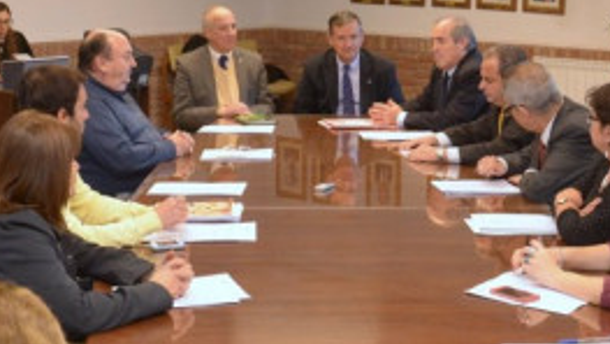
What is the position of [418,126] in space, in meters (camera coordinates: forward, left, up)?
(5.95, -0.57, 0.23)

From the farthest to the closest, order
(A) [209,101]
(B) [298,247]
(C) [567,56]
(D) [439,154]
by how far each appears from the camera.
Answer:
(C) [567,56], (A) [209,101], (D) [439,154], (B) [298,247]

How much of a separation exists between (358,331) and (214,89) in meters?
3.87

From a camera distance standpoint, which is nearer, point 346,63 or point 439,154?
point 439,154

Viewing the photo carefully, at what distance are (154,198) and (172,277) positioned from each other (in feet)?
4.12

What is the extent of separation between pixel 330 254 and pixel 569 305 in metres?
0.76

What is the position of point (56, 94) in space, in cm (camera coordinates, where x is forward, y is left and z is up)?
(426, 89, 28)

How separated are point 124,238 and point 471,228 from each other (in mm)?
1080

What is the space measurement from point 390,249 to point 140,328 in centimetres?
94

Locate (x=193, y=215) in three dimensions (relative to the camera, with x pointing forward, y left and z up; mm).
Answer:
(3802, 356, -138)

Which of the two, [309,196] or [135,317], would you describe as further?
[309,196]

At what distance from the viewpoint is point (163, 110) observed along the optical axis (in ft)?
33.0

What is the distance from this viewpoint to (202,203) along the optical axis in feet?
13.1

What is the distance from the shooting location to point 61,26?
9242mm

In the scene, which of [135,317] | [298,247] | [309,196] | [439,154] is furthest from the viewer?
[439,154]

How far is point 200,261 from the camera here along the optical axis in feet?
10.9

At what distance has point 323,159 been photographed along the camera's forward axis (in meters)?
4.98

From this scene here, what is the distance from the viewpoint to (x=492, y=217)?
383 cm

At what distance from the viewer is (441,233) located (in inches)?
144

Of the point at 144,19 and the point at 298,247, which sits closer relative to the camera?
the point at 298,247

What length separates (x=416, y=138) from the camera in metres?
5.52

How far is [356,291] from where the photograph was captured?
9.80ft

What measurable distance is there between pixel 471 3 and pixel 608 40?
127 centimetres
